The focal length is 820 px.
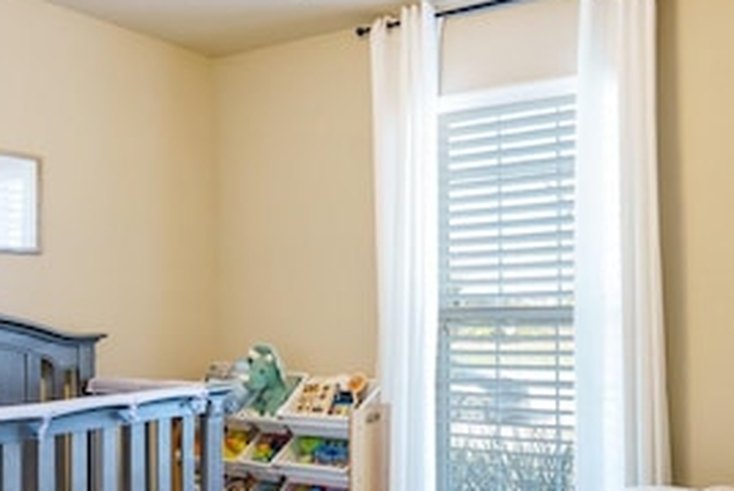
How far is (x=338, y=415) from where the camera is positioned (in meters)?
3.28

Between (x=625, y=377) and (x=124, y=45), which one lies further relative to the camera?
(x=124, y=45)

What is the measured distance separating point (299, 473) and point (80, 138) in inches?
65.6

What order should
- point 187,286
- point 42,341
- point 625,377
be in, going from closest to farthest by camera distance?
point 625,377 → point 42,341 → point 187,286

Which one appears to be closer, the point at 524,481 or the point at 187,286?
the point at 524,481

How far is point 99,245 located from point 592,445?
2217mm

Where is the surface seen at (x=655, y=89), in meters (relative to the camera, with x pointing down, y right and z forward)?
(-0.54, 1.02, 2.85)

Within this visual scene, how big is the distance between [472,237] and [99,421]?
1.57 m

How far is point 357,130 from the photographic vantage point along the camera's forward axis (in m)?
3.68

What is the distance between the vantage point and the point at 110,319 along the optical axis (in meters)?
3.65

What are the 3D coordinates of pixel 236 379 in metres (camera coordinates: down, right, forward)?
(0.57, -0.53, 3.50)

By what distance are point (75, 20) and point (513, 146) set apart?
1890mm

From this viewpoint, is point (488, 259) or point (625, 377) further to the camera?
point (488, 259)

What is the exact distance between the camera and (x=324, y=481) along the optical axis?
329 cm

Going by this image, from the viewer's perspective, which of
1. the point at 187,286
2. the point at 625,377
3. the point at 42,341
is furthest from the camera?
the point at 187,286

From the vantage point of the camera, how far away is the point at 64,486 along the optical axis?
3278 mm

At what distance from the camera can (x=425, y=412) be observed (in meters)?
3.22

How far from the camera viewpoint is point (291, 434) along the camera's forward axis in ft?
11.5

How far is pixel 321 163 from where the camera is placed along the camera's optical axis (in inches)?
149

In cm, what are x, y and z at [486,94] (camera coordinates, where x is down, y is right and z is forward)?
(-59, 49, 329)

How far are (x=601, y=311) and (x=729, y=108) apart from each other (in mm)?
823

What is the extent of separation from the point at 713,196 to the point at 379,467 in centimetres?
167

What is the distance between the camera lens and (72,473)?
7.99 ft
